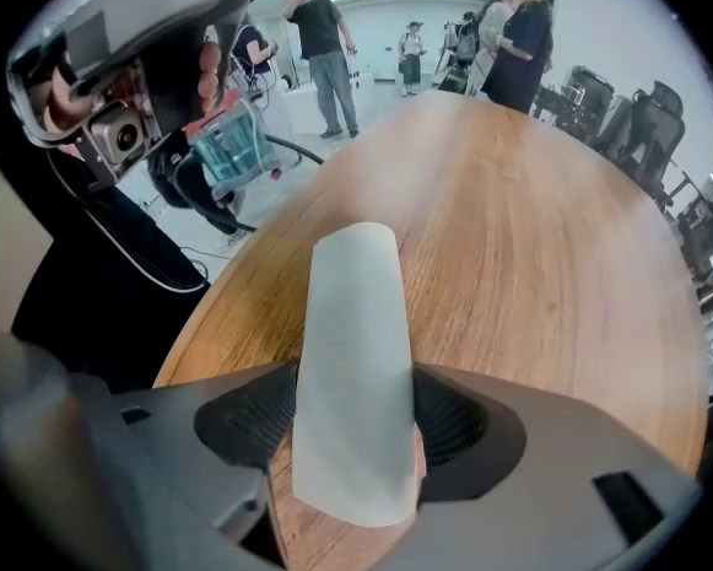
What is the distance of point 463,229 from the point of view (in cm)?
15.9

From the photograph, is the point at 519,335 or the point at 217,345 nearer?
the point at 519,335

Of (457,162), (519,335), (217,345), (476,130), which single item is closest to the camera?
(519,335)

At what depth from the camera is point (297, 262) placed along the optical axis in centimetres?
16.1

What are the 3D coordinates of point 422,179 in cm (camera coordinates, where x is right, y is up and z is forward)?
(7.9, 12.5, 19.5)

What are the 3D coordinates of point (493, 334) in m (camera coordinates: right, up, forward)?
(0.101, -0.037, 0.117)

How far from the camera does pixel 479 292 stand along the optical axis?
0.431ft

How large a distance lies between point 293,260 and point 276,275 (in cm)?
2.0

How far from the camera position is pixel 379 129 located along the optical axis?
0.878ft

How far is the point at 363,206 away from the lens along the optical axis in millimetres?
183

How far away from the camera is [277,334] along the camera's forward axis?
0.440ft

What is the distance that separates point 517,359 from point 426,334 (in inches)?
2.87

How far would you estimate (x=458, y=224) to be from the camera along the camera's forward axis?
0.531ft

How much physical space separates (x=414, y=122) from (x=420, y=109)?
0.098 m

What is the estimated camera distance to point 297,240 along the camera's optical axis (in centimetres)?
17.3

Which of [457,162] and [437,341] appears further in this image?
[457,162]

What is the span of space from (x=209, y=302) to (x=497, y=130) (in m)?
0.571

